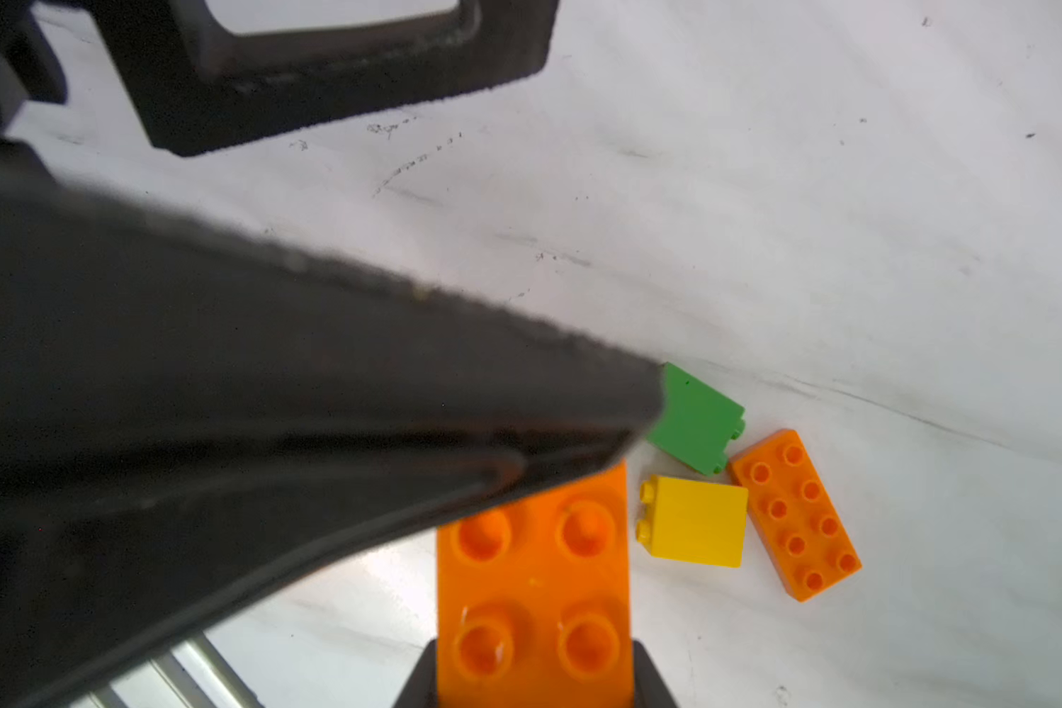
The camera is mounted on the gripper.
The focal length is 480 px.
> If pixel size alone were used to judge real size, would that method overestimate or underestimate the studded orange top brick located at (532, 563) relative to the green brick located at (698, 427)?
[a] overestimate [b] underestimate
a
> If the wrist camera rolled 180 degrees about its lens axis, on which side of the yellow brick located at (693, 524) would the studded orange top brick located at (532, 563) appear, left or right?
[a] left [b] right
b
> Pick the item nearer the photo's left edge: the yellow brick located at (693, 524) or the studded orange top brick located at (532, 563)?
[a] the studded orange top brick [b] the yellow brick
a
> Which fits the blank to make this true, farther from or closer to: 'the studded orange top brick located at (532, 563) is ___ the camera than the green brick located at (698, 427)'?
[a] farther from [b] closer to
b
